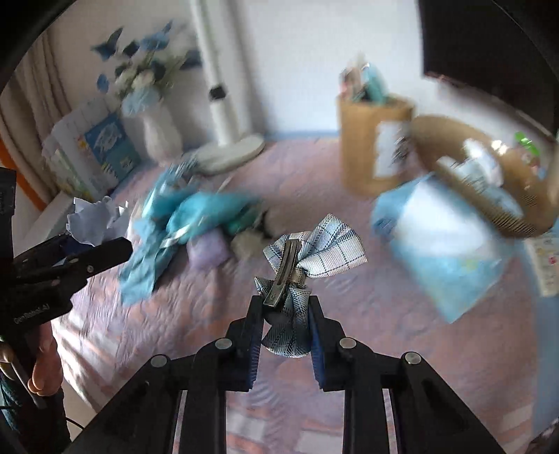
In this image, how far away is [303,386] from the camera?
0.14 m

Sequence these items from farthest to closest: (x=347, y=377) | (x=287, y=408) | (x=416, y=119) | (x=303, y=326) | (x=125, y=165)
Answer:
(x=125, y=165), (x=416, y=119), (x=287, y=408), (x=303, y=326), (x=347, y=377)

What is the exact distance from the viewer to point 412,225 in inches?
6.07

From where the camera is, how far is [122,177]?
20.11 inches

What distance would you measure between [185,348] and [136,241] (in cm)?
20.3

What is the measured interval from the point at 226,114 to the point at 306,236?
0.35 m

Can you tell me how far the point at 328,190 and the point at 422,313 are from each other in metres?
0.19

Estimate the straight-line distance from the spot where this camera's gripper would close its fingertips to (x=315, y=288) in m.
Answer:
0.07

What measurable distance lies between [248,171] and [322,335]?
0.30 meters

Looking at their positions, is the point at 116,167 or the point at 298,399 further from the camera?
the point at 116,167

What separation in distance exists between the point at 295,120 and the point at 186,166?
0.843ft

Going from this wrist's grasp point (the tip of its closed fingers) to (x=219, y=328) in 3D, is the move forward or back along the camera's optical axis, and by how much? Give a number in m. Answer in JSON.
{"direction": "forward", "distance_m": 0.053}

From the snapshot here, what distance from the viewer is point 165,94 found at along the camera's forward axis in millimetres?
373

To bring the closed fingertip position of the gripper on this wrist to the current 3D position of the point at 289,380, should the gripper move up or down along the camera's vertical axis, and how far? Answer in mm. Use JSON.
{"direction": "down", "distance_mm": 68}

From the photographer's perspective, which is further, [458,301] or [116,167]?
[116,167]

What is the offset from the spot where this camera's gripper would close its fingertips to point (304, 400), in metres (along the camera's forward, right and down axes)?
(0.004, 0.016, 0.081)

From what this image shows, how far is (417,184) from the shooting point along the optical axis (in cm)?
15.9

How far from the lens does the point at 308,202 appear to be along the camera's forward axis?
26.4 cm

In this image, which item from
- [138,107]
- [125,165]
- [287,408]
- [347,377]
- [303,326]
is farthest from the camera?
[125,165]

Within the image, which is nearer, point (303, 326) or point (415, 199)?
point (303, 326)

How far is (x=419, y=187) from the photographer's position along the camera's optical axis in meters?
0.16

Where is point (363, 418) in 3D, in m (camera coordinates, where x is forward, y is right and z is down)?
(0.043, 0.023, 0.048)

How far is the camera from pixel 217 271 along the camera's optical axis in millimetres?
222

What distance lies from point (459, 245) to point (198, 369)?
182mm

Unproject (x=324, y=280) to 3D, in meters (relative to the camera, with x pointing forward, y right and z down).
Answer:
(0.195, 0.040, 0.031)

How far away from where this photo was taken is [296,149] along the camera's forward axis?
0.36 meters

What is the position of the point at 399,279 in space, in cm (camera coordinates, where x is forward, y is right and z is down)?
(17.9, 11.0, 3.1)
